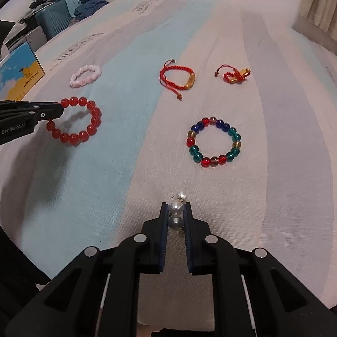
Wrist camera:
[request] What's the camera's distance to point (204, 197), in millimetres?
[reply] It's about 155 millimetres away.
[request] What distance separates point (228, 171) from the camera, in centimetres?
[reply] The depth is 16.4 centimetres.
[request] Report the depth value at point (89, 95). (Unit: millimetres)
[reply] Roughly 217 millimetres from the viewpoint.
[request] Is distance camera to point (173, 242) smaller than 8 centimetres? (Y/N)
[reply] N
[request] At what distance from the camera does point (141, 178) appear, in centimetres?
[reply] Depth: 16.4 centimetres.
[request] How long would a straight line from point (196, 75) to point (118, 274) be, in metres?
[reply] ~0.270 metres
